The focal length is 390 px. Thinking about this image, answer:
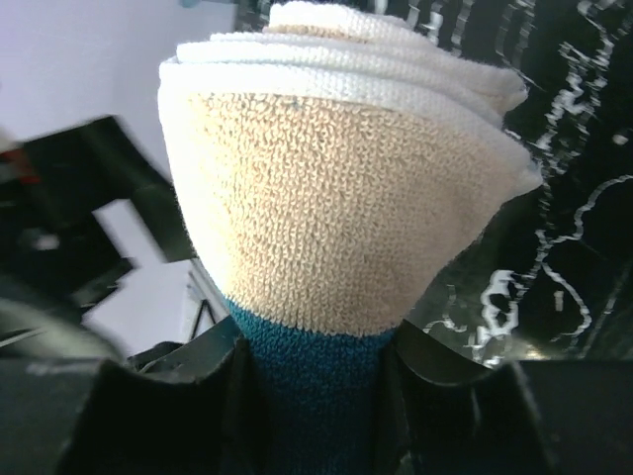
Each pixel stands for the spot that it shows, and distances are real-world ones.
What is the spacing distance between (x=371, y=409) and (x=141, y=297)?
0.758 metres

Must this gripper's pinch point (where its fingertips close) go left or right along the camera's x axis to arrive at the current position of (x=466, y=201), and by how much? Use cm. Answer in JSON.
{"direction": "right", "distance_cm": 3.6}

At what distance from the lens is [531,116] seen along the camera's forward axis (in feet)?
0.745

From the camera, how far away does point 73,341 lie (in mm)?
149

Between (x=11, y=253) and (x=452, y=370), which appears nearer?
(x=452, y=370)

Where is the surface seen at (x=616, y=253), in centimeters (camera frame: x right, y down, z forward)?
(15.0, 0.6, 19.3)

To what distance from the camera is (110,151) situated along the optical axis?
0.746 feet

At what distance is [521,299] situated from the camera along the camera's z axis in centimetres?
23.3

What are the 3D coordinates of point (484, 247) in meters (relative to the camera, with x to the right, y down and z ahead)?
(0.107, 0.004, 0.254)

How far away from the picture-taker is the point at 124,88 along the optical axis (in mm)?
586

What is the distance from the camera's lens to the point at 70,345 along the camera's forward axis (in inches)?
5.90

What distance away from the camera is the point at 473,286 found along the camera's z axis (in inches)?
10.23

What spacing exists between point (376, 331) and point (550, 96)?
0.661ft

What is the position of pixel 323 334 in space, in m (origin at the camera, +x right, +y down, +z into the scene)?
(0.001, 0.022, 0.093)

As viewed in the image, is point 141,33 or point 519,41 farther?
point 141,33

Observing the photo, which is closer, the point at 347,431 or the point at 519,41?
the point at 347,431

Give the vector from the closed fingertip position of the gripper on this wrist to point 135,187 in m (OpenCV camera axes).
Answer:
(-0.109, -0.052, 0.082)

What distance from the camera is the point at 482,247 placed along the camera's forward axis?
0.834 ft

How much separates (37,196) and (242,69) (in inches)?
7.48

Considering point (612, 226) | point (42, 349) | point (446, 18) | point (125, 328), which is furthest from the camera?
point (125, 328)

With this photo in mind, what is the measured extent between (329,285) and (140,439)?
57mm

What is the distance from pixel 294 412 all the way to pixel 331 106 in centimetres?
7.4

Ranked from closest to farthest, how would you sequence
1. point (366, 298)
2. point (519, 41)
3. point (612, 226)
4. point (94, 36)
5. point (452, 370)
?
1. point (452, 370)
2. point (366, 298)
3. point (612, 226)
4. point (519, 41)
5. point (94, 36)

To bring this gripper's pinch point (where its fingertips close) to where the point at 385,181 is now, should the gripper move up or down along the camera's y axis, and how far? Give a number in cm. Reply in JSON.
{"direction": "up", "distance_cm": 3.2}

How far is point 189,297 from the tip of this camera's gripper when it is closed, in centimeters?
68.7

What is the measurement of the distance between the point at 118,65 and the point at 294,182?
24.48 inches

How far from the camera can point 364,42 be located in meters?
0.086
